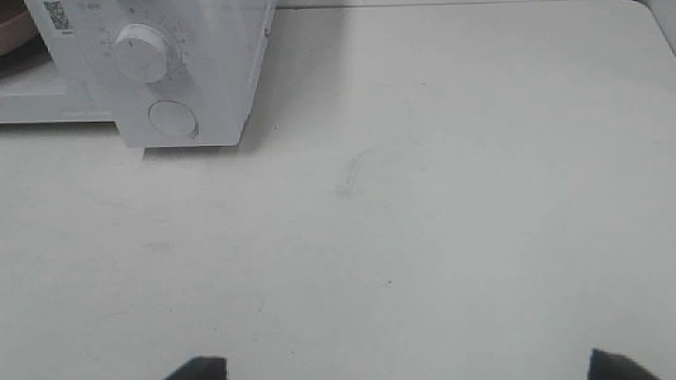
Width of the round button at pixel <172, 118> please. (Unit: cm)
around 3.6 cm

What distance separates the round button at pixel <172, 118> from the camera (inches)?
around 19.6 in

